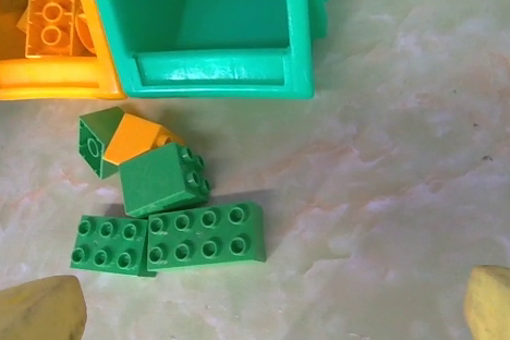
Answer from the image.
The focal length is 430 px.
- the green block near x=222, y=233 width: 2.9 centimetres
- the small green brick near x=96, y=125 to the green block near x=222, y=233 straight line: 11.1 centimetres
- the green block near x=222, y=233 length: 6.7 centimetres
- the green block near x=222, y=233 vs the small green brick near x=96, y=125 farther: The small green brick
